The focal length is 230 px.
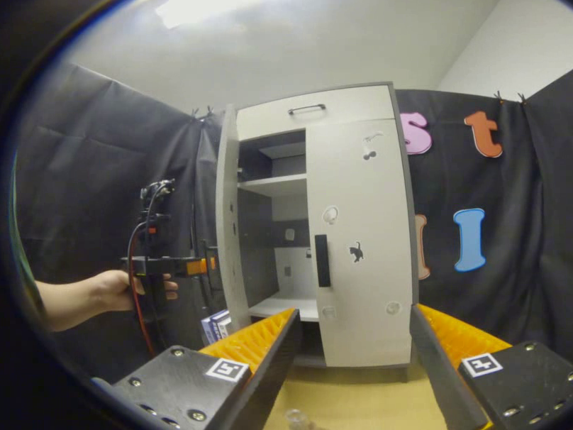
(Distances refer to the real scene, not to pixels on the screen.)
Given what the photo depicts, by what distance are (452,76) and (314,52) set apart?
1.51 meters

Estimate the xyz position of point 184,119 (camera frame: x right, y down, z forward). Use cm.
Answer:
(-58.1, -54.7, 102.7)

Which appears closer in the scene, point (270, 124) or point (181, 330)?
point (270, 124)

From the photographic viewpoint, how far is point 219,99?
245.4cm

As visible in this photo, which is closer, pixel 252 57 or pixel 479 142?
pixel 479 142

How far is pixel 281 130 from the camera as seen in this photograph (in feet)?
2.13

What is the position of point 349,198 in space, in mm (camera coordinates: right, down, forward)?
(158, -48, 557)

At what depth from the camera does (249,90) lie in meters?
2.34

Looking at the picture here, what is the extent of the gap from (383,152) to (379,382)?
2.885 ft

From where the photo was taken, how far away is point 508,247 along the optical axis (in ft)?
2.10

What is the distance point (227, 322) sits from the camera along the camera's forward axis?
747 mm

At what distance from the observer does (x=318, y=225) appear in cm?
57.9

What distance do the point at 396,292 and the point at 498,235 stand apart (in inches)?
27.15

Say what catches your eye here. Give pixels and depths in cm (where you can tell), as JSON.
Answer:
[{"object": "clear bottle", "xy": [301, 426]}, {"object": "cabinet", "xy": [315, 106], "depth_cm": 61.8}, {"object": "table", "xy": [371, 401]}]

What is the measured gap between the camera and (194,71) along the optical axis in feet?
6.13

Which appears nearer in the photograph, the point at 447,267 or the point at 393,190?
the point at 393,190

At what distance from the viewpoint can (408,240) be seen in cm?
49.5

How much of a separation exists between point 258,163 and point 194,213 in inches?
19.26
